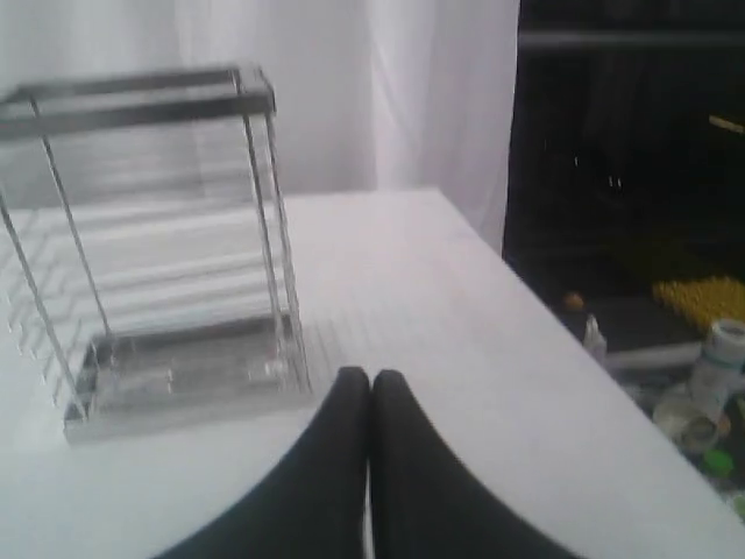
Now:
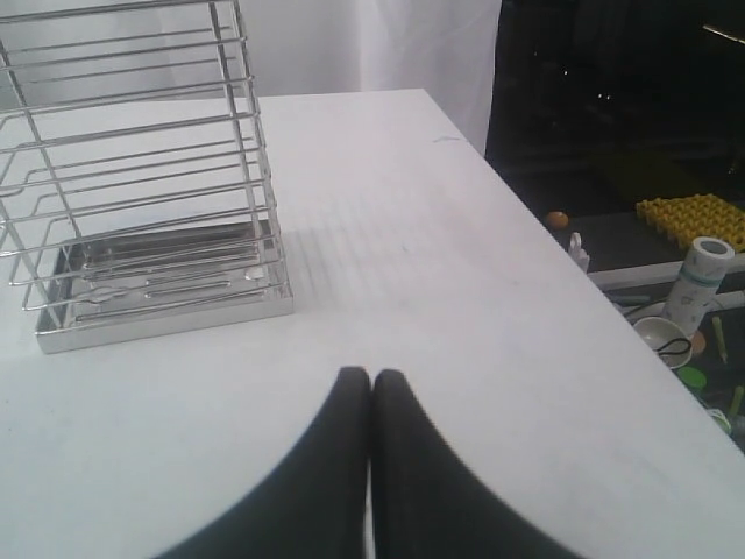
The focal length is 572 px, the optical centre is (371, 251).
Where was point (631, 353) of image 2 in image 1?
[648, 444]
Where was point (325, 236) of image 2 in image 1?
[342, 328]
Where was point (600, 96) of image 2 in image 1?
[610, 185]
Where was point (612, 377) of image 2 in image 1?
[630, 469]
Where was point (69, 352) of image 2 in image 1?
[94, 446]
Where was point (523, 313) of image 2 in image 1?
[537, 404]
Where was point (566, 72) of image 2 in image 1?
[576, 161]
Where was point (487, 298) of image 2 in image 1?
[501, 388]
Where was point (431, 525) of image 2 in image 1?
on the gripper
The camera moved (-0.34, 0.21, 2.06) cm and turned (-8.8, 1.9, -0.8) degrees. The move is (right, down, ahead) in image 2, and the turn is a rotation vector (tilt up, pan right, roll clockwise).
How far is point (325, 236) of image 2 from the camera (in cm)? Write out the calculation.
Match in image 1: (342, 328)
Lens distortion: small
Without the rotation = (342, 328) rotated by (8.8, -1.9, 0.8) degrees = (323, 239)
Parallax in y = 239 - 236 = 3 px, too small to triangulate
Estimated depth ≈ 48.2 cm
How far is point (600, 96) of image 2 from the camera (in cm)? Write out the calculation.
Match in image 1: (610, 185)
Lens distortion: small
Without the rotation = (610, 185) rotated by (8.8, -1.9, 0.8) degrees = (596, 98)
Parallax in x = 596 - 600 = -4 px, too small to triangulate
Estimated depth ≈ 238.9 cm
